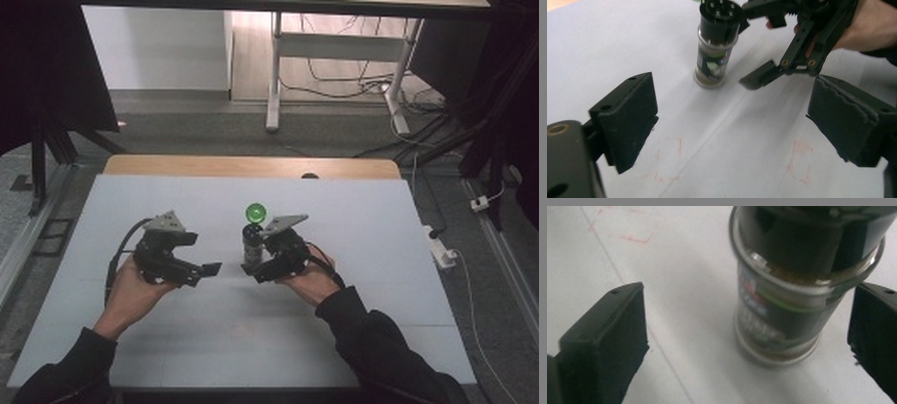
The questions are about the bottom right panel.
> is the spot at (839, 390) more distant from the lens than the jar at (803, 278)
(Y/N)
Y.
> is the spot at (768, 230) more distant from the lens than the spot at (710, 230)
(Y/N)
N.
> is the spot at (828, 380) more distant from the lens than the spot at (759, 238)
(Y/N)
Y.
